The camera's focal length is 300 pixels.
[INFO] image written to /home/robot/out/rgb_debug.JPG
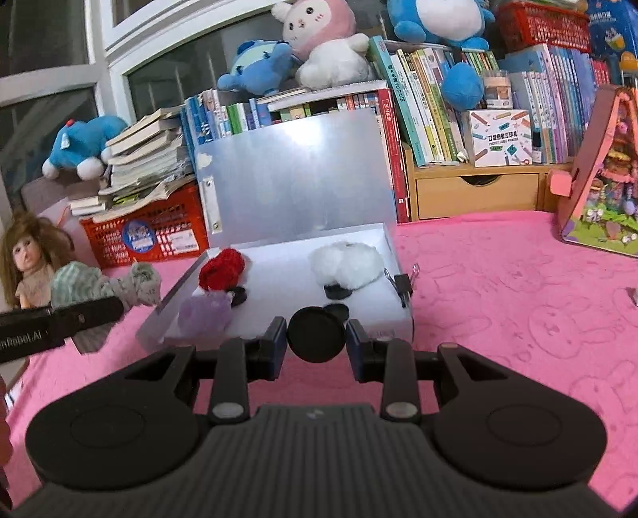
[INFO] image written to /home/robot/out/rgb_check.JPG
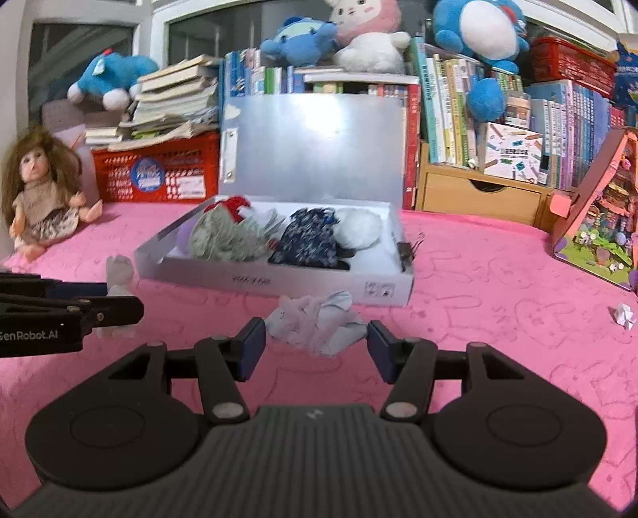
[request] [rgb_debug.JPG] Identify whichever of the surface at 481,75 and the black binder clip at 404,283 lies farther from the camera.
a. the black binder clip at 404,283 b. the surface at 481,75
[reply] b.
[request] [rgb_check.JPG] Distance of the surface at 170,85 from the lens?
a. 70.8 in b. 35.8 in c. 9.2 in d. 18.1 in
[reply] d.
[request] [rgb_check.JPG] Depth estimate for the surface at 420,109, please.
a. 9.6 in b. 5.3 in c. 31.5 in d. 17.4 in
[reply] d.
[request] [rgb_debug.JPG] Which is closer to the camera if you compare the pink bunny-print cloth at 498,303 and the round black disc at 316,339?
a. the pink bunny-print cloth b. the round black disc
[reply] b.
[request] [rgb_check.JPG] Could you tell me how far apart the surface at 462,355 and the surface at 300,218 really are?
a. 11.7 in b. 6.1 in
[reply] a.
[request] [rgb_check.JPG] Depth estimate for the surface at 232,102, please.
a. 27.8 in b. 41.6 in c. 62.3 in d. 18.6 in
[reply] d.
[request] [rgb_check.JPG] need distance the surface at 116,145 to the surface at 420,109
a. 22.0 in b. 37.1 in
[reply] a.
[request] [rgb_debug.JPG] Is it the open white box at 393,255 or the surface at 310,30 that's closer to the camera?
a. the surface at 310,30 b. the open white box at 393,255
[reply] b.
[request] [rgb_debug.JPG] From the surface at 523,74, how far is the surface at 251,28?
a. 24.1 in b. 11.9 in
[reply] a.
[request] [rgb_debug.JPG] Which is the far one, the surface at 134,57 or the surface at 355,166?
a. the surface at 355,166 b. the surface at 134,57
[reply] b.
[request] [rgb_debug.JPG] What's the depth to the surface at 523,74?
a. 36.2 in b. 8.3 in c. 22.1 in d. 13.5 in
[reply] d.
